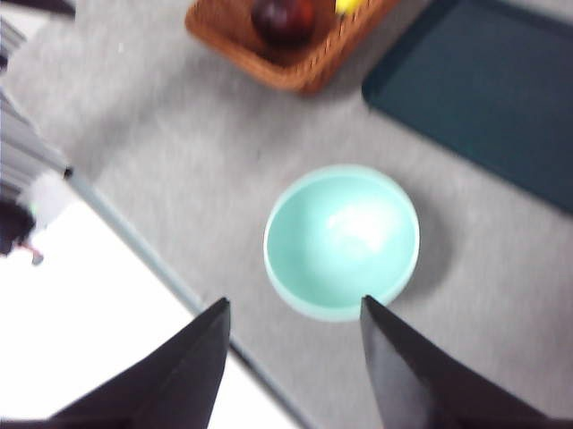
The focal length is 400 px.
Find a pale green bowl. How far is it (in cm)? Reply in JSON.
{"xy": [343, 230], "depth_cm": 36.3}
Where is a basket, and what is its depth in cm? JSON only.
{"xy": [221, 22], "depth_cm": 46.9}
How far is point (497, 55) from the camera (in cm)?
37.5
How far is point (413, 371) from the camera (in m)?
0.080
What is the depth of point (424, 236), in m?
0.342
